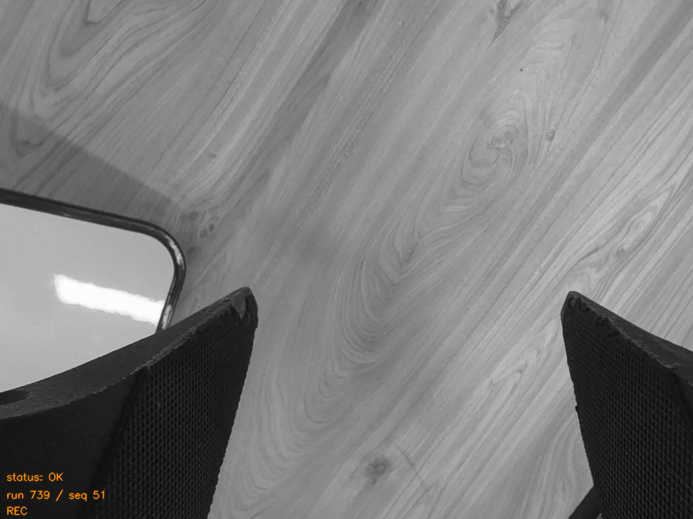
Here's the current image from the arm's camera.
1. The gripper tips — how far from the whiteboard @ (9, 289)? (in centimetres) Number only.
18.7
